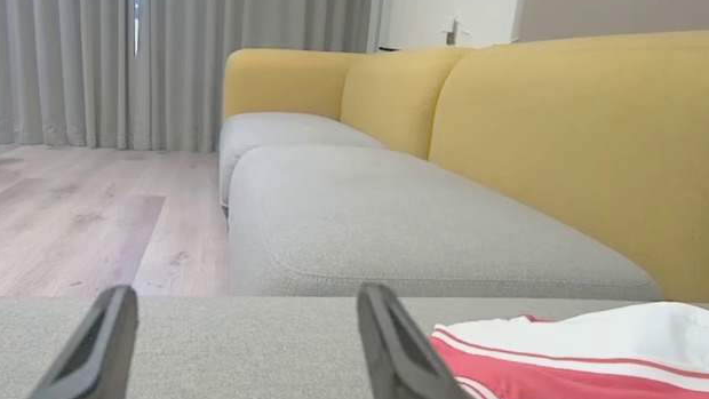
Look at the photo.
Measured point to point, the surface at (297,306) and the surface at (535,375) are 0.242 m apart.
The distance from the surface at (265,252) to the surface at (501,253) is 0.315 m.
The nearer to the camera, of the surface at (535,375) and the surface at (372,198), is the surface at (535,375).
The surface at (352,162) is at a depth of 1.322 m.
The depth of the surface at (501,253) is 0.788 m.
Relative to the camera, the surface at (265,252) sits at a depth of 0.774 m.
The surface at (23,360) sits 0.330 m from the camera.
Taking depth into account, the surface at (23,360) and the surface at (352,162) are 1.032 m apart.
